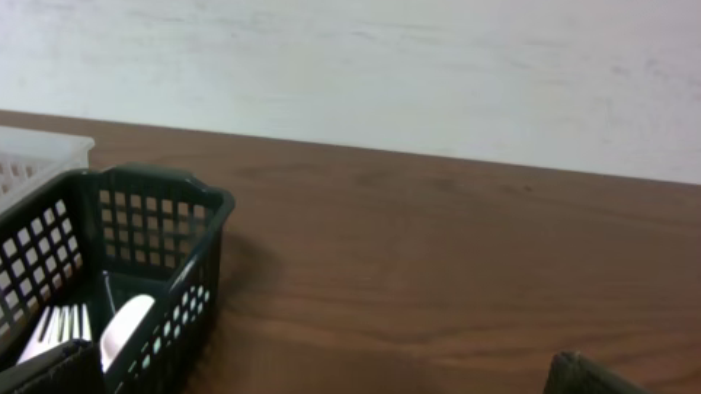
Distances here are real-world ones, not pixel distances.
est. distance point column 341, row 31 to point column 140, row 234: 32.5 cm
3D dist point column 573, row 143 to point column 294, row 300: 41.3 cm
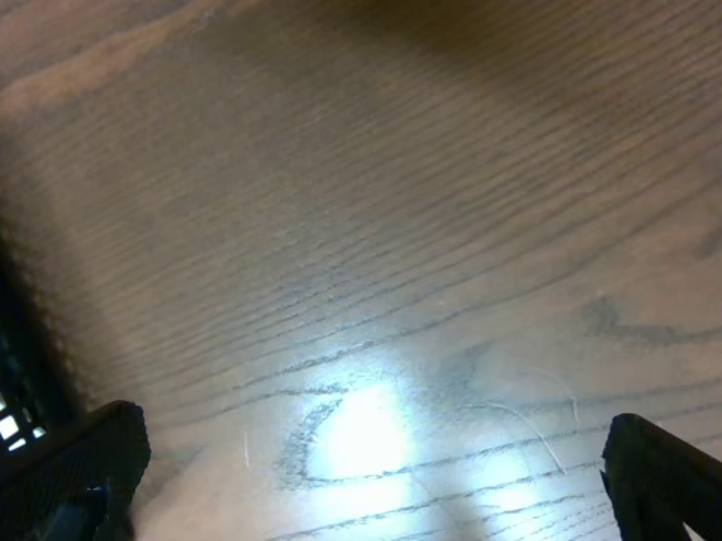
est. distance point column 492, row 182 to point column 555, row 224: 3.4 cm
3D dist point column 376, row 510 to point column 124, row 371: 15.1 cm
